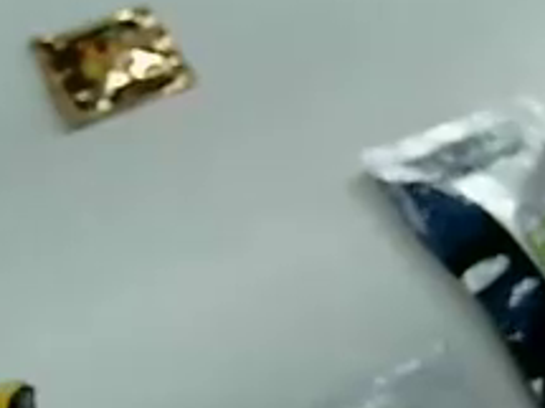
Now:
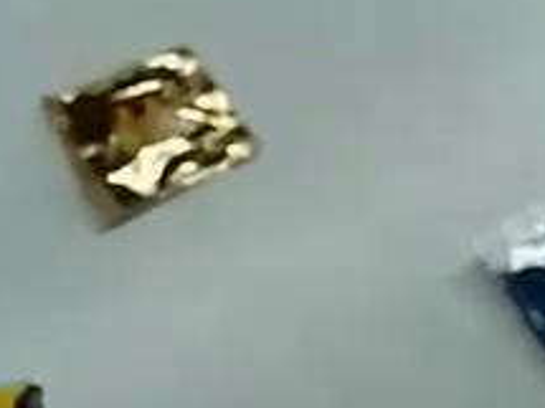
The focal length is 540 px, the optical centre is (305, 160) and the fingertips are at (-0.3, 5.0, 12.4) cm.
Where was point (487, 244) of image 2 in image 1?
[376, 159]
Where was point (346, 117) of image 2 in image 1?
[271, 63]
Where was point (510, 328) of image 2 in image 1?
[394, 228]
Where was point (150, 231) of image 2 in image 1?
[105, 137]
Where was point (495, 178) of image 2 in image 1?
[394, 115]
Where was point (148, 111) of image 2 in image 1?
[109, 49]
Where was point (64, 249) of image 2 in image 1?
[33, 149]
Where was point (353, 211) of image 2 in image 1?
[268, 130]
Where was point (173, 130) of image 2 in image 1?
[128, 64]
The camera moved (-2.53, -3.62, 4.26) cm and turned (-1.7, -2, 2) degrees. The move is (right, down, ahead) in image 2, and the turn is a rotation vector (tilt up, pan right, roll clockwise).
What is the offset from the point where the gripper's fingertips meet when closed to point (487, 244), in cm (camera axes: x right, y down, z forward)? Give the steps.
Same point in image 1: (376, 159)
Lens distortion: small
With the camera's turn undone = (376, 159) rotated by (1.7, 2, -2) degrees = (395, 140)
Shift in y = 140 − 244 = -104 px
Pixels from centre = 140 − 160 = -20 px
Depth = (focal length × move down − pixels from centre × move ahead) ÷ shift = (540 × (-3.62) − (-20) × 4.26) ÷ (-104) = (-1954.8 − (-85.2)) ÷ (-104) = -1869.6 ÷ (-104) = 18.0 cm
Right of the camera ≈ 6.3 cm
Down from the camera ≈ 2.9 cm
From the fingertips = (right, down, depth) − fingertips = (6.3, 2.9, 18.0) − (-0.3, 5.0, 12.4) = (6.6, -2.1, 5.6) cm
If I closed now, would that point be between the fingertips? no
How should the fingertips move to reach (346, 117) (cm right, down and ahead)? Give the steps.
Same point in image 1: (271, 63)
Lens distortion: small
With the camera's turn undone = (271, 63) rotated by (1.7, 2, -2) degrees = (286, 47)
Shift in y = 47 − 117 = -70 px
Pixels from centre = 47 − 160 = -113 px
Depth = (focal length × move down − pixels from centre × move ahead) ÷ shift = (540 × (-3.62) − (-113) × 4.26) ÷ (-70) = (-1954.8 − (-481.38)) ÷ (-70) = -1473.42 ÷ (-70) = 21.0 cm
Right of the camera = (x − centre x) × depth ÷ focal length = (346 − 305) × 21.0 ÷ 540 = 1.6 cm
Down from the camera = (y − centre y) × depth ÷ focal length = (117 − 160) × 21.0 ÷ 540 = -1.7 cm
From the fingertips = (right, down, depth) − fingertips = (1.6, -1.7, 21.0) − (-0.3, 5.0, 12.4) = (1.9, -6.7, 8.6) cm
If I closed now, would that point be between the fingertips? no
